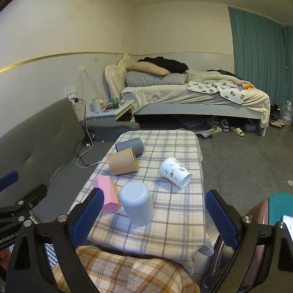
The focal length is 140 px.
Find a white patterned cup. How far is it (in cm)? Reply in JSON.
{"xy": [175, 172], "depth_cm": 38.9}
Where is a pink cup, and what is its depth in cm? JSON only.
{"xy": [108, 196], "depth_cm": 34.0}
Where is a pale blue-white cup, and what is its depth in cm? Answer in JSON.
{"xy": [137, 206], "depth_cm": 27.0}
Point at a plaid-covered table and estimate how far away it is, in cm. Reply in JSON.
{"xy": [178, 225], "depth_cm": 30.4}
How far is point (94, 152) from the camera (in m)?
1.009
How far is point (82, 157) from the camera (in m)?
0.962
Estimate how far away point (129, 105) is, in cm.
155.0
